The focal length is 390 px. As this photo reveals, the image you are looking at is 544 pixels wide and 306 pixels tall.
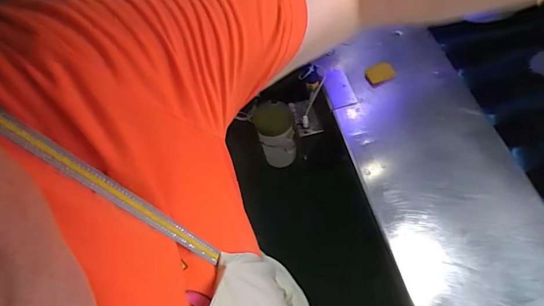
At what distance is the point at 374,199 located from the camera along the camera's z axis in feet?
2.026

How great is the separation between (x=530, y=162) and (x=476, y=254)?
9.54 inches

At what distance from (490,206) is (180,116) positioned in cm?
52.9

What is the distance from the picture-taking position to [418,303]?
1.729ft

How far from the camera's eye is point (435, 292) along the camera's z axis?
0.529 metres

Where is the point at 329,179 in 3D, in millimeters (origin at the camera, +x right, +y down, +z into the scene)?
(132, 61, 905)

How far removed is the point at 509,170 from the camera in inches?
23.83

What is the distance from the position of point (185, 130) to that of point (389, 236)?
43.9 cm

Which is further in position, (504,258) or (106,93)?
(504,258)

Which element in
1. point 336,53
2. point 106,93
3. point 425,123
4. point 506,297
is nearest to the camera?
point 106,93

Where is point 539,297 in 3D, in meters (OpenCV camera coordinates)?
(0.347, 0.188, 0.507)

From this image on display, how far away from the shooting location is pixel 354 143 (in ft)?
2.232

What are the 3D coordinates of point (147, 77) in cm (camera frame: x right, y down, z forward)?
(-6.4, -3.9, 20.1)

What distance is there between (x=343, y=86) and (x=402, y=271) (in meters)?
0.341

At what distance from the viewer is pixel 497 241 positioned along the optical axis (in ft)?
1.804

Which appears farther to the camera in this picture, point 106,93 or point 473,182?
point 473,182

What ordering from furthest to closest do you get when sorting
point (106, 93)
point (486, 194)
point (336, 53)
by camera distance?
point (336, 53) > point (486, 194) > point (106, 93)

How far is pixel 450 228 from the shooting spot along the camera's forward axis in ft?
1.862

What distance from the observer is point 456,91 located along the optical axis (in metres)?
0.699

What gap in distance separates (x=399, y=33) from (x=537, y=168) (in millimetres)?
354

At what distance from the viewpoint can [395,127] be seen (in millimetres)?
676

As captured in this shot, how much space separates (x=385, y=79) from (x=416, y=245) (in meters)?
0.311

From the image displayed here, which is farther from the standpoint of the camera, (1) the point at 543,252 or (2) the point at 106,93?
(1) the point at 543,252
